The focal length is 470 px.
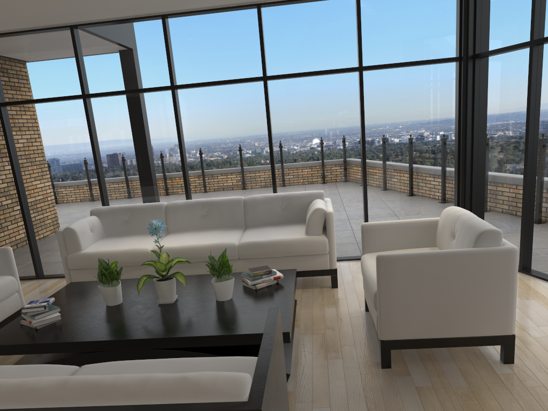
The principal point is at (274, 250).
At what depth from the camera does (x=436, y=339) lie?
2.92m

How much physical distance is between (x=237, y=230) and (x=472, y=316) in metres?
2.64

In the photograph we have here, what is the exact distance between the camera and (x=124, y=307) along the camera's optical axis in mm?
3483

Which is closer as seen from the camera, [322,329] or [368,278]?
[368,278]

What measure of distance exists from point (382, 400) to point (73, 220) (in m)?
4.30

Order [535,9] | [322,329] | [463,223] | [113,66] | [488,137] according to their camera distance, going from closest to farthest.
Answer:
[463,223] → [322,329] → [535,9] → [488,137] → [113,66]

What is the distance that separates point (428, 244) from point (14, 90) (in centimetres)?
466

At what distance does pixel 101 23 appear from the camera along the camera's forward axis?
489 centimetres

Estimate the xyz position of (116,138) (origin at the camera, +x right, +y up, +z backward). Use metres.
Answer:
(-1.75, 1.24, -5.25)

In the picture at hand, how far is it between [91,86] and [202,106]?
1227 mm

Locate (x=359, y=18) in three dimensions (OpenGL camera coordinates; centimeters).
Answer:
(85, 230, -469)

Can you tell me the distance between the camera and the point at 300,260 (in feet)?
14.6

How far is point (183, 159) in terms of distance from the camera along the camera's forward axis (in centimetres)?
519

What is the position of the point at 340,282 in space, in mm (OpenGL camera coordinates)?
(658, -311, -4663)

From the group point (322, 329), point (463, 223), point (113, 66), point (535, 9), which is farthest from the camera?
point (113, 66)

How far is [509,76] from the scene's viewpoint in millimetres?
4324

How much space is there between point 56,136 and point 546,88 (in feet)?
16.1

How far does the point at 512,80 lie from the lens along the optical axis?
430 cm

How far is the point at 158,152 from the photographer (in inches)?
207

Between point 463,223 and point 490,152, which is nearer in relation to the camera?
point 463,223

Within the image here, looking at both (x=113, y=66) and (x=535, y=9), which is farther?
(x=113, y=66)

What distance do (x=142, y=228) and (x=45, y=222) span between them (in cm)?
136

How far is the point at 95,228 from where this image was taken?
4939mm
